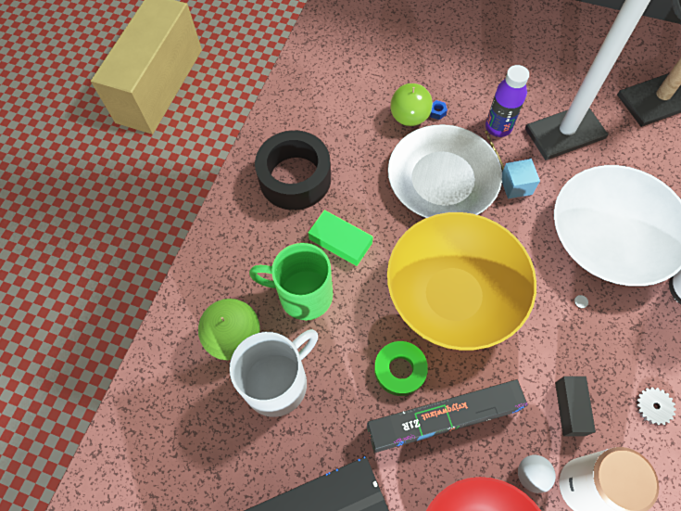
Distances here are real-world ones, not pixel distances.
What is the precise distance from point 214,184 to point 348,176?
0.681ft

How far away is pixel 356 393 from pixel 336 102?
1.557 feet

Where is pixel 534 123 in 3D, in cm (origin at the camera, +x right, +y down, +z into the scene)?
(30.3, -20.6, 93.3)

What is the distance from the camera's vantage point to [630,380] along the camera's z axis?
0.782m

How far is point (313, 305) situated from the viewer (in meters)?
0.776

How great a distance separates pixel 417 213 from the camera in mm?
862

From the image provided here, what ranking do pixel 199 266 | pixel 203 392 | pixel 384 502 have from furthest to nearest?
pixel 199 266 > pixel 203 392 > pixel 384 502

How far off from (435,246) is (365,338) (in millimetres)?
164

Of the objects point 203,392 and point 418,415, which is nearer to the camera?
point 418,415

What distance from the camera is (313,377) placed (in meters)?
0.790

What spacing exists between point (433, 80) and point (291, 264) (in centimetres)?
41.6

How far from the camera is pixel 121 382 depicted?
792 millimetres

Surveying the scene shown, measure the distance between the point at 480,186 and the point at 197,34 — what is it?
162.0 cm

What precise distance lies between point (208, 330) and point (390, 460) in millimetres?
279

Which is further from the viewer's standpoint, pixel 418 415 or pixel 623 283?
pixel 623 283

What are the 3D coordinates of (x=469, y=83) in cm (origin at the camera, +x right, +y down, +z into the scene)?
(21.3, -28.4, 98.6)

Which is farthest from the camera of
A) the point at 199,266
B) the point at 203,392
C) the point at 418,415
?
the point at 199,266

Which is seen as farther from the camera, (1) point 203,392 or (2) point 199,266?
(2) point 199,266

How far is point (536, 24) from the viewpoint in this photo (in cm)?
103.6

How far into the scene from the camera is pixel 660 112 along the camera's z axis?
0.937 m

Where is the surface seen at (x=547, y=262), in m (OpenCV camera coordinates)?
(0.295, 0.011, 0.852)

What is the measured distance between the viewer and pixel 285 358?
797 millimetres

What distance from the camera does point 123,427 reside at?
76.8cm
